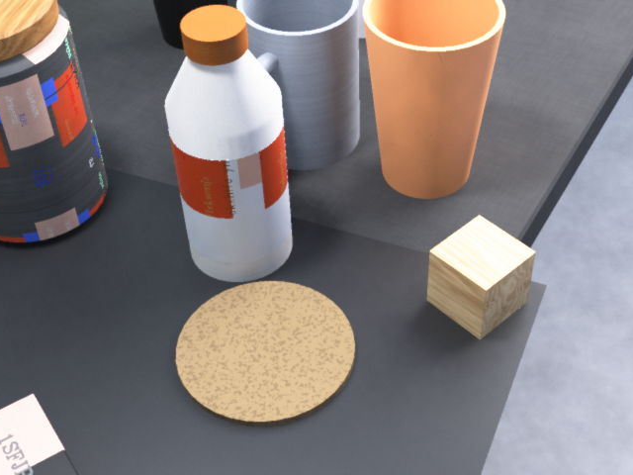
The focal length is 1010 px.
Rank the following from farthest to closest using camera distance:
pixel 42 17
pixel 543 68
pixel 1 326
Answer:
pixel 543 68
pixel 1 326
pixel 42 17

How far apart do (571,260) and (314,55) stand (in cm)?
106.0

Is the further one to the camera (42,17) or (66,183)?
(66,183)

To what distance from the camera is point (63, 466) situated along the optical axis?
16.56 inches

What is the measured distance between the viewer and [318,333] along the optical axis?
508mm

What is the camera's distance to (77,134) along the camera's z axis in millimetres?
538

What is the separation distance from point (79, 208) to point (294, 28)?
6.64 inches

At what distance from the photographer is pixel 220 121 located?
1.537 feet

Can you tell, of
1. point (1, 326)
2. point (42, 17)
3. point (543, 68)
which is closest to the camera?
point (42, 17)

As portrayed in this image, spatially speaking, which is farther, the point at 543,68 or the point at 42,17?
the point at 543,68

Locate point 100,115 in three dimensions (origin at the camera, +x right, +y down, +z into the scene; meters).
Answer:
(-0.139, -0.079, 0.650)

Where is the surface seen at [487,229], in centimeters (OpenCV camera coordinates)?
(8.6, -0.4, 51.0)

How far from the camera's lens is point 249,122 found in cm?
47.2

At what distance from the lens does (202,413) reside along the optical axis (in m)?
0.48

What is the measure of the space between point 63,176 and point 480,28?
239 mm

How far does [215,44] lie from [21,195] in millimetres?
155

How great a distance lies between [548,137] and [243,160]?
22.4 cm

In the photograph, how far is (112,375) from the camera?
49.9 cm

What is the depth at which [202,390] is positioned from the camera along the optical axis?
0.49m

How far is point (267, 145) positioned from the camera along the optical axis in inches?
19.16

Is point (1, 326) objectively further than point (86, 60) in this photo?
No

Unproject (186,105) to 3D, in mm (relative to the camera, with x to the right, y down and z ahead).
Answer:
(-61, -62, 472)

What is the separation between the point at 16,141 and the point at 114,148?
0.12 metres
